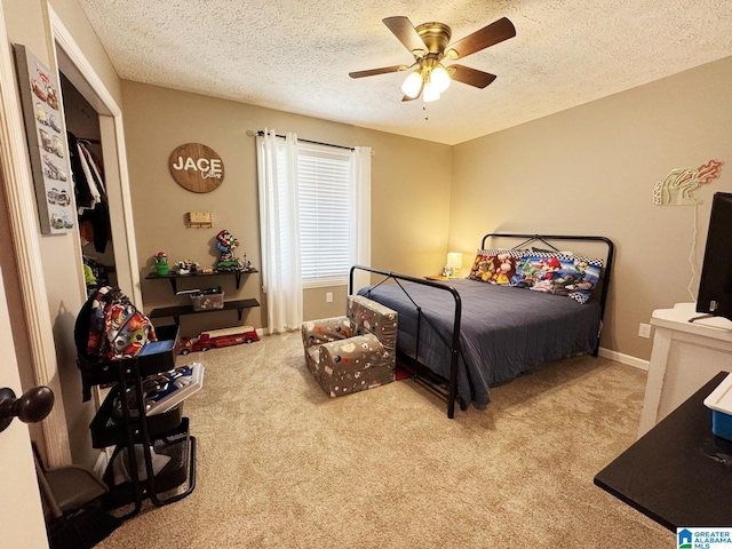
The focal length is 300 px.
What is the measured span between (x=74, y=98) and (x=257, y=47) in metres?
1.70

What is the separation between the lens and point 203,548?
1201 millimetres

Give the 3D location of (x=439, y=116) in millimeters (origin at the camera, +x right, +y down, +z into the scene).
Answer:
(835, -1793, 3424)

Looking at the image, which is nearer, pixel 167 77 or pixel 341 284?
pixel 167 77

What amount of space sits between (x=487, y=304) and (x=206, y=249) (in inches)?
111

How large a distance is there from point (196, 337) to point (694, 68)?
4.99 meters

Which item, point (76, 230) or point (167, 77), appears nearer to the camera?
point (76, 230)

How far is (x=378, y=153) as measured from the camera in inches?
158

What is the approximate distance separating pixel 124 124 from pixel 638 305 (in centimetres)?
495

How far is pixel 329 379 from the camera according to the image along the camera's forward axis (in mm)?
2215

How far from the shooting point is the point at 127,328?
4.30 ft

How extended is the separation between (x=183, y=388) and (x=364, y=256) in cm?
279

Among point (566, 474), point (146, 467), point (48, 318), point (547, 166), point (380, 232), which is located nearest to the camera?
point (48, 318)

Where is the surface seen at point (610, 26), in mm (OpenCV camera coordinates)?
(1534, -1555, 1899)

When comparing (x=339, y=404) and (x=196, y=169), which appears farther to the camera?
(x=196, y=169)

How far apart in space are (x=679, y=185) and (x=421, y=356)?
8.37ft

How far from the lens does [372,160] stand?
3988mm

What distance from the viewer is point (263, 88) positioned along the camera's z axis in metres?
2.84

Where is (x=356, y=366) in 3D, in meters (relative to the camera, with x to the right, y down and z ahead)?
(-0.07, 0.69, 2.28)

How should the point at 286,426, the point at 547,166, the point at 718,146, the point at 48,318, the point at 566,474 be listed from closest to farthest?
the point at 48,318, the point at 566,474, the point at 286,426, the point at 718,146, the point at 547,166

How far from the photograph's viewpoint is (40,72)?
1.15 m

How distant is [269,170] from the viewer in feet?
10.9

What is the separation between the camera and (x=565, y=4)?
1724 mm
